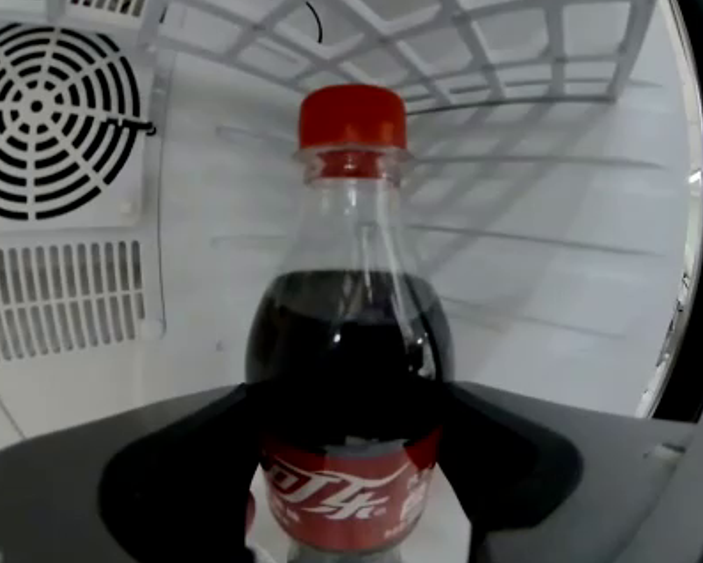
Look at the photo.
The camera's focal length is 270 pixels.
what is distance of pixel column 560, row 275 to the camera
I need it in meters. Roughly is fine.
0.11 m
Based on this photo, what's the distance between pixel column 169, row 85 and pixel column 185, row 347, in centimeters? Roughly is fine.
13 cm
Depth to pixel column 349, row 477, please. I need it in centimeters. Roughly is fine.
8 cm
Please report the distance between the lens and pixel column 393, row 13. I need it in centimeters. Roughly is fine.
13 cm
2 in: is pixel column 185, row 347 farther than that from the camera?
yes
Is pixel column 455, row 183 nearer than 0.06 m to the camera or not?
no
